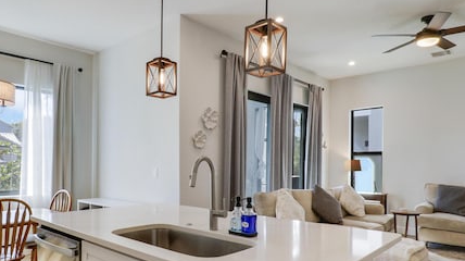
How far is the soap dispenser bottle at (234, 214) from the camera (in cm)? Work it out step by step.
Opposite edges: (238, 196), (234, 233)
Real size: about 18.5 cm
Size in the image = sqrt((238 - 234)^2 + (233 - 196)^2) = 37 px
Focal length: about 330 px
Distance from the camera = focal length * real size / size in the image = 330 * 18.5 / 37 = 165.0 cm
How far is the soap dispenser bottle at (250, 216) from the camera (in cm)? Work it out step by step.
Opposite edges: (249, 196), (249, 236)
Real size: about 19.5 cm
Size in the image = 236 - 196 = 40 px
Distance from the camera = focal length * real size / size in the image = 330 * 19.5 / 40 = 160.9 cm
